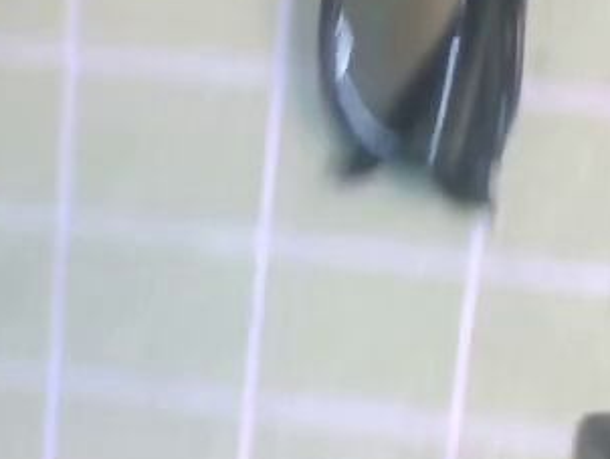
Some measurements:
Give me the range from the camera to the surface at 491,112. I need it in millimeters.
265 millimeters
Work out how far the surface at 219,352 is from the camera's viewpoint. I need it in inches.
11.3 inches
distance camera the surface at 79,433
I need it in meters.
0.293 meters
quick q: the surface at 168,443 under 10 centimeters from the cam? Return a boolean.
False
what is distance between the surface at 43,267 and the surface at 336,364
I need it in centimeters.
7.3 centimeters
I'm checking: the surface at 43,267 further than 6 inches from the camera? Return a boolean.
True
